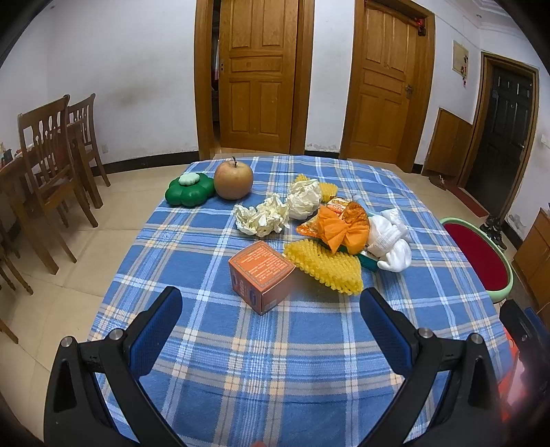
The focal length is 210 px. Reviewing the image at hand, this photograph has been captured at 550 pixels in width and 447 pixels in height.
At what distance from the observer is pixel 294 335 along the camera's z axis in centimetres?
17.9

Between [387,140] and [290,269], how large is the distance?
246.6cm

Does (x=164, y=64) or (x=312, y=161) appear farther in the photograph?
(x=164, y=64)

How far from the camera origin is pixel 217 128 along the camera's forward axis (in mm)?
2228

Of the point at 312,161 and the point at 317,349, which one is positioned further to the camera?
the point at 312,161

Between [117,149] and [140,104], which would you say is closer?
[140,104]

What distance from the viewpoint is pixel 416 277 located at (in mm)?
231

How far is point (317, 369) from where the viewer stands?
0.152 meters

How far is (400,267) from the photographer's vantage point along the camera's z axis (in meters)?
0.194

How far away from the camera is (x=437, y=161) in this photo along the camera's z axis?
75.52 inches

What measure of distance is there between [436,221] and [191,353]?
0.462 meters

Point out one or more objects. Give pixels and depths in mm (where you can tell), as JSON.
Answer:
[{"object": "orange box", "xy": [261, 275], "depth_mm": 182}, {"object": "orange wrapper", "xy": [340, 227], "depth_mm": 231}, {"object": "apple", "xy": [234, 180], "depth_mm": 323}, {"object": "yellow foam net", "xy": [325, 266]}, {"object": "green container", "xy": [189, 189], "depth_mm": 333}, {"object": "plaid-covered counter", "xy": [309, 361], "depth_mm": 158}]

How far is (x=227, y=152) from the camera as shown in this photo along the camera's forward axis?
2104 mm

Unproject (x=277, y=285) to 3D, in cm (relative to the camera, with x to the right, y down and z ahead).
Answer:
(0.4, 5.0, 17.9)

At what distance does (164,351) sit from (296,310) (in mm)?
137

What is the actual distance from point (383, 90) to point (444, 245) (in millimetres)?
2167

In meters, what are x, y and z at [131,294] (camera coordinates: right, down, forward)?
(-0.162, 0.077, 0.195)

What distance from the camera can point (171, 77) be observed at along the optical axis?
1303mm
